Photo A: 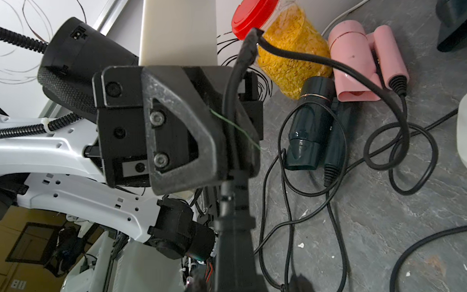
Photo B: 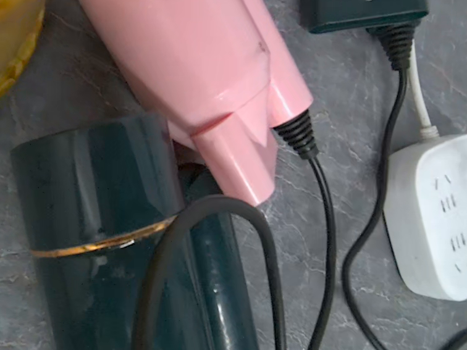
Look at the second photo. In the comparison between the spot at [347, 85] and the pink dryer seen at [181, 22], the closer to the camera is the pink dryer seen at [181, 22].
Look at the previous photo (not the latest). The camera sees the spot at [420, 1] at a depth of 43.8 centimeters.
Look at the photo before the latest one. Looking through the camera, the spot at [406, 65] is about 40.2 centimeters away.
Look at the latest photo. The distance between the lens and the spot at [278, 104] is 24.3 centimeters.
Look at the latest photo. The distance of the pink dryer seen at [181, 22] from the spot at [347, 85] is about 18.1 centimeters.
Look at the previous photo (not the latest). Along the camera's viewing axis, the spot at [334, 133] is 41.2 centimeters out.
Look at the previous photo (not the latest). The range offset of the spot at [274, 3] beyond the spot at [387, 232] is 13.2 centimeters.
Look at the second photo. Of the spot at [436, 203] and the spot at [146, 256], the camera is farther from the spot at [436, 203].
